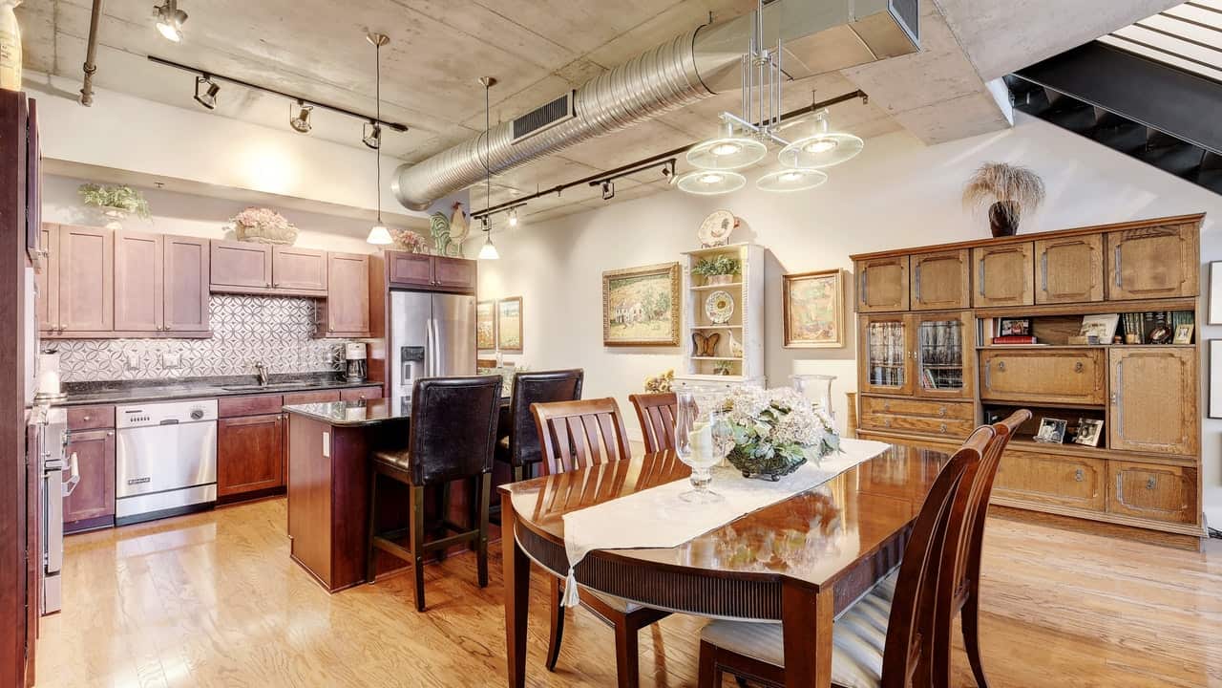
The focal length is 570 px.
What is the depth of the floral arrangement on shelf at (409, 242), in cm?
576.2
